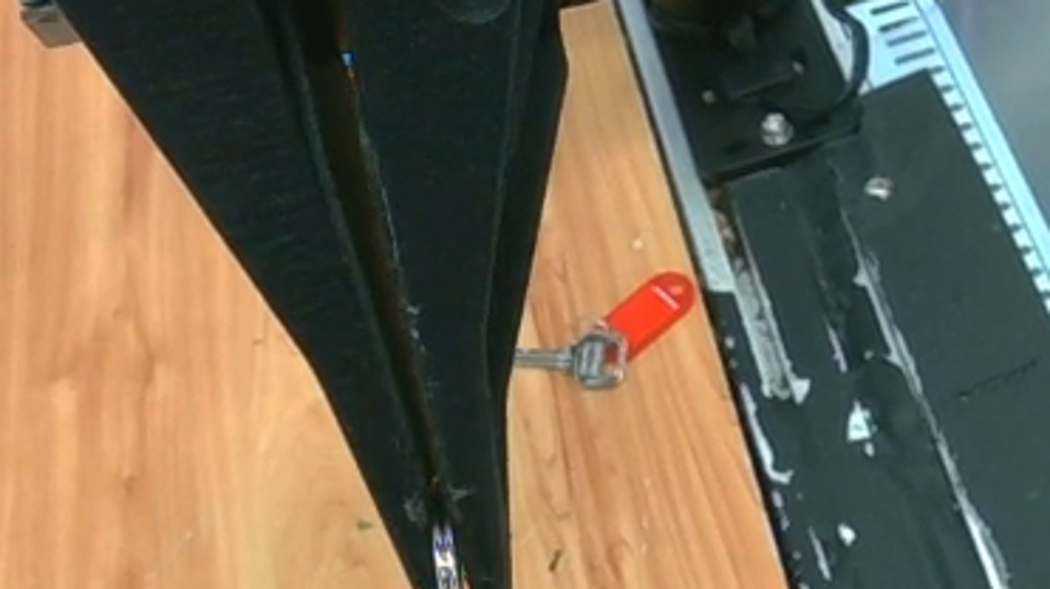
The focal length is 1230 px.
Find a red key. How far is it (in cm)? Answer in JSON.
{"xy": [660, 304], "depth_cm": 50.0}
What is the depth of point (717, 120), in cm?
52.9
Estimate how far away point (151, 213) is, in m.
0.610
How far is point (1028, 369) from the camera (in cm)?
44.3
